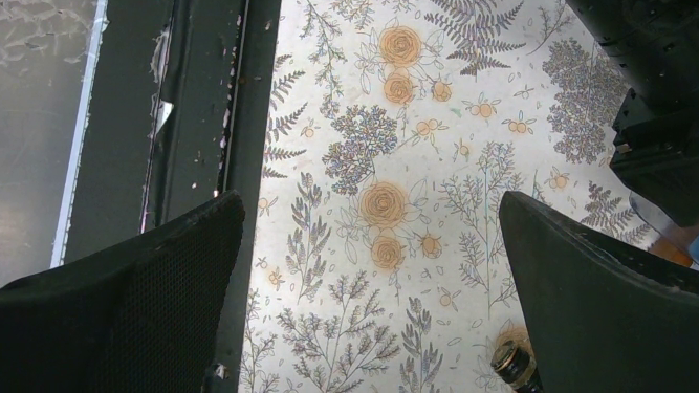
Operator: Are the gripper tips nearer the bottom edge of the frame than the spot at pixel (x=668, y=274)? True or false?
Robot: false
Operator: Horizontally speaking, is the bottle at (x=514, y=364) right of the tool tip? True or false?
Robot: true
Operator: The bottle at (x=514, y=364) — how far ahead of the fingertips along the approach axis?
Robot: 0.013 m
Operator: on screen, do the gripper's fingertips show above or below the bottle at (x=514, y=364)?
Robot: above
